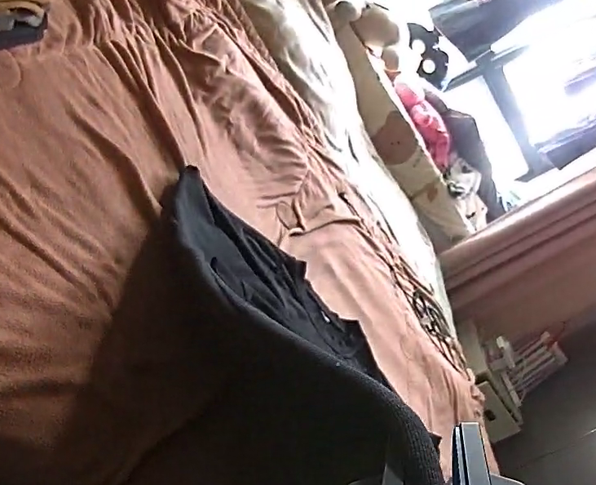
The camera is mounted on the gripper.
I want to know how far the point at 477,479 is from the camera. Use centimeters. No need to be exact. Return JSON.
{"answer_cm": 9}
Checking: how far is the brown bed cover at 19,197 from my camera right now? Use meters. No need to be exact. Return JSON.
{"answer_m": 0.34}
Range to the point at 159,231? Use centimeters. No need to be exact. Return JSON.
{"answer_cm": 49}
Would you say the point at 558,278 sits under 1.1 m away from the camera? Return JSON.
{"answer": false}
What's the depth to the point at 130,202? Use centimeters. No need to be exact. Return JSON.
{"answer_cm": 47}
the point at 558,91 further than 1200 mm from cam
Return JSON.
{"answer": true}
